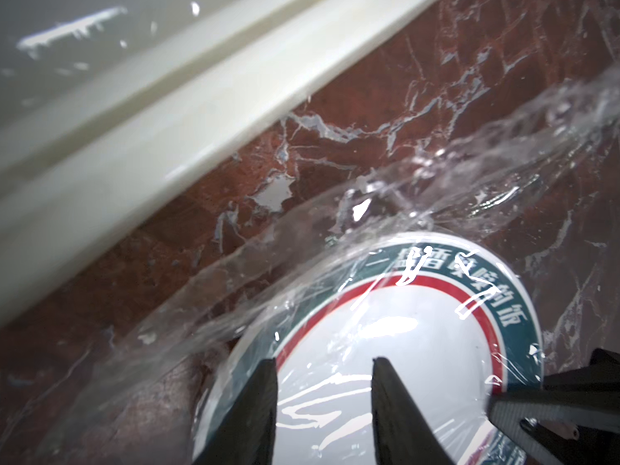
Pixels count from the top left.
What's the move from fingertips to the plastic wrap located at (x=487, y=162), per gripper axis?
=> Right 12.1 centimeters, up 2.8 centimeters, forward 13.9 centimeters
